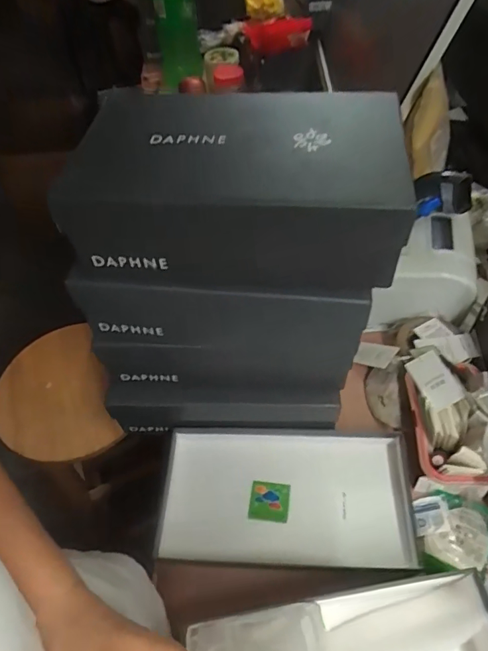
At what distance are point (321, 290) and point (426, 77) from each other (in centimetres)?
41.5

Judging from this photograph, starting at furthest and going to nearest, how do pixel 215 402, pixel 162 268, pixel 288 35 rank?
pixel 288 35 → pixel 215 402 → pixel 162 268

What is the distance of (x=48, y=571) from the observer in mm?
309

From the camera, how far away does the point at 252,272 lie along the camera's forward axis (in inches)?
16.52

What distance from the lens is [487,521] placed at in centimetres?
54.3

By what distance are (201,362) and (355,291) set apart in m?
0.21

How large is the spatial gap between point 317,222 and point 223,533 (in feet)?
1.33

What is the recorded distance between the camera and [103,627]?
0.945ft

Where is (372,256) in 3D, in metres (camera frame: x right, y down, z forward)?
(0.107, -0.058, 0.384)

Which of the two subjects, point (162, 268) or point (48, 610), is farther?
point (162, 268)

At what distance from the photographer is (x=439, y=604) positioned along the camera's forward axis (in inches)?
19.04

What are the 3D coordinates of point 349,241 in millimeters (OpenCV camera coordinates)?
(85, -68, 373)

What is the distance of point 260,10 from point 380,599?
147.7 cm

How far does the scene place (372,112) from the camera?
0.42m

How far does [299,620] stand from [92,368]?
568 mm

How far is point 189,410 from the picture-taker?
58.9 centimetres

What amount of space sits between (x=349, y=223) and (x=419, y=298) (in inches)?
14.61

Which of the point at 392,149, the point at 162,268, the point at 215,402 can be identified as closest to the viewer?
the point at 392,149

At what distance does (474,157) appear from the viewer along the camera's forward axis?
0.79 m

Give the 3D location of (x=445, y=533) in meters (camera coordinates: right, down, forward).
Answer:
(0.239, 0.246, 0.545)

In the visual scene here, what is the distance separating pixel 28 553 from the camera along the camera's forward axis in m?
0.31

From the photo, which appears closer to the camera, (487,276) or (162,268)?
(162,268)

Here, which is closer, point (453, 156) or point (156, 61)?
point (453, 156)
